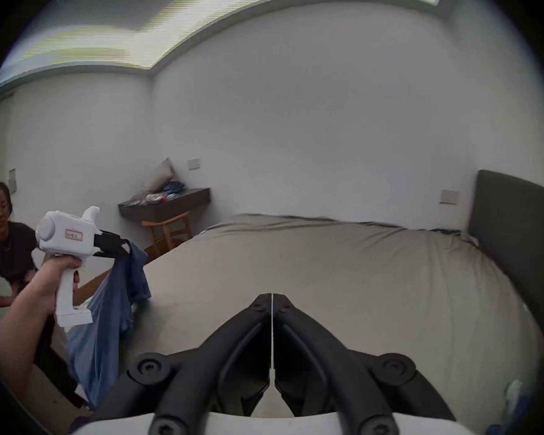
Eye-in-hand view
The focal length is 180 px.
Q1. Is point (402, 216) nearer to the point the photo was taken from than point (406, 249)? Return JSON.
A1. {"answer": false}

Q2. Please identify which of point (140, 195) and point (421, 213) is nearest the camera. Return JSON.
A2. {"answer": "point (421, 213)"}

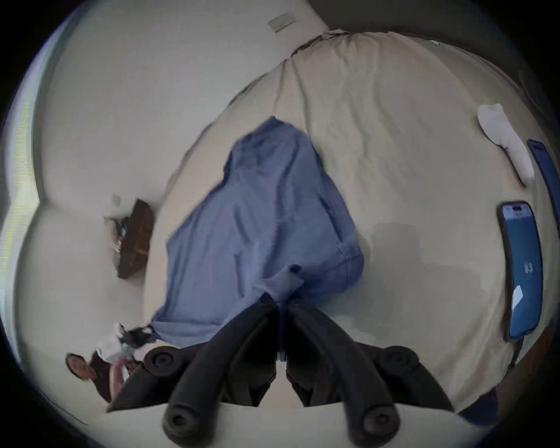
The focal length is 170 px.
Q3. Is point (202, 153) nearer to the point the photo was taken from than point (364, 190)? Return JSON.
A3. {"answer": false}

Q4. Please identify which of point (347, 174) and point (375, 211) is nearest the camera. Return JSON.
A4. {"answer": "point (375, 211)"}

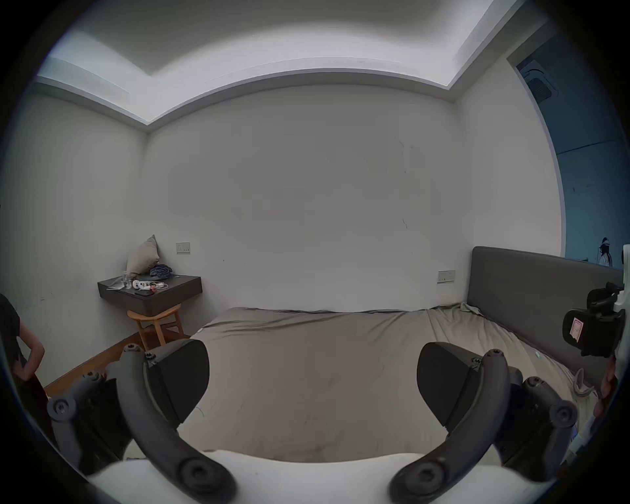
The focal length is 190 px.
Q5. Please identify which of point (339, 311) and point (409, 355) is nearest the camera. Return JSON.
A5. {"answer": "point (409, 355)"}

